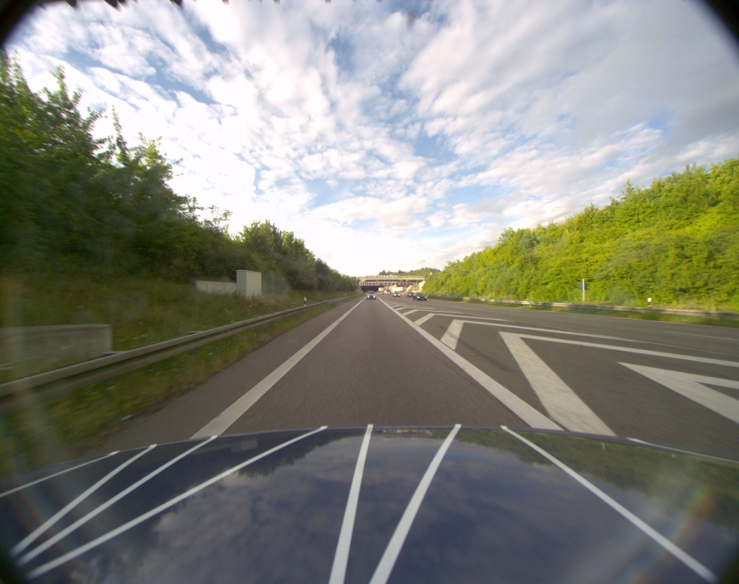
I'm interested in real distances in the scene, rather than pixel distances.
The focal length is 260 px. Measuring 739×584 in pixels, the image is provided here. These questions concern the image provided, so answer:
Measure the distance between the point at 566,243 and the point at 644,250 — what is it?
19.6 metres

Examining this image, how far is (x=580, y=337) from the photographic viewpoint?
8.85 m

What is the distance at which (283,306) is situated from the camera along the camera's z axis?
59.8 ft

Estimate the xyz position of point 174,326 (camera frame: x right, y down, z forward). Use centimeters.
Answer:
(-643, 103, 851)

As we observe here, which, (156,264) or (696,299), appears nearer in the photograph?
(156,264)

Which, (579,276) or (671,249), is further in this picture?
(579,276)

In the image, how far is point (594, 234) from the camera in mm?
33567

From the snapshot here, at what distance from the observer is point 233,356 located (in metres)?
6.90

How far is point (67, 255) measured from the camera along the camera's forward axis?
970 cm

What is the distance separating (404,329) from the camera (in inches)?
444

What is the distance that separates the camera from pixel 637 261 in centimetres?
2219

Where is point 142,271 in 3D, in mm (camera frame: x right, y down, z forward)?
(-10477, -1089, 11901)

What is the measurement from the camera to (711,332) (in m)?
11.9

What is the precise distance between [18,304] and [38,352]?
315cm

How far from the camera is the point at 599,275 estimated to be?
82.3ft

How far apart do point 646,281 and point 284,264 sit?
35.3m

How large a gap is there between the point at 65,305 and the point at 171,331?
242cm

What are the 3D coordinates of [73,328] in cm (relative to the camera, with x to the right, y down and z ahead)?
(-686, 77, 599)

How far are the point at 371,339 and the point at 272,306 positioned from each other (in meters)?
10.1

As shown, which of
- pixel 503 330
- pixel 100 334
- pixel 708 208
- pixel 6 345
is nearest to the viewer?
pixel 6 345

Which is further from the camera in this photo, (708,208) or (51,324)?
(708,208)

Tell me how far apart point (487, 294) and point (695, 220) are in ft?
77.9

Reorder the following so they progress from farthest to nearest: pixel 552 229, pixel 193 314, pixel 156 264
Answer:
1. pixel 552 229
2. pixel 156 264
3. pixel 193 314
